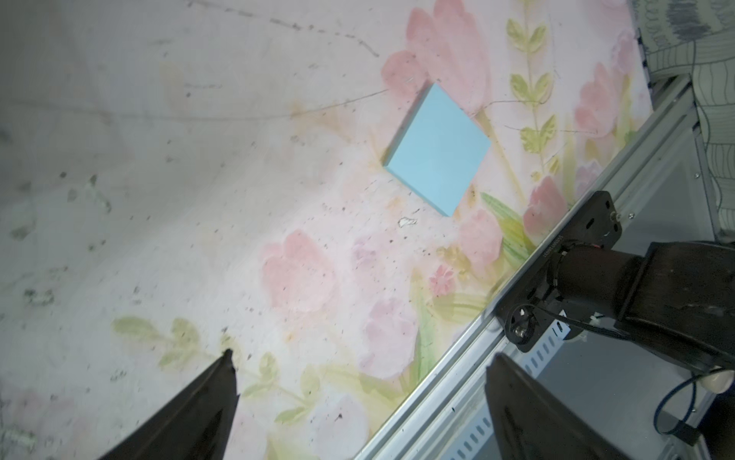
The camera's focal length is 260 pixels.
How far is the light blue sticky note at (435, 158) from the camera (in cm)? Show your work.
Actual span ≈ 7.9 cm
Endpoints: (414, 191), (464, 113)
Apparent span = √((464 − 414)² + (191 − 113)²) = 93 px
Distance from the camera = focal length × actual span / apparent span = 260 × 7.9 / 93 = 22.1 cm
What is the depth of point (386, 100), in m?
0.211
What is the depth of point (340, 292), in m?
0.220
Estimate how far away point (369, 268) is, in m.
0.226
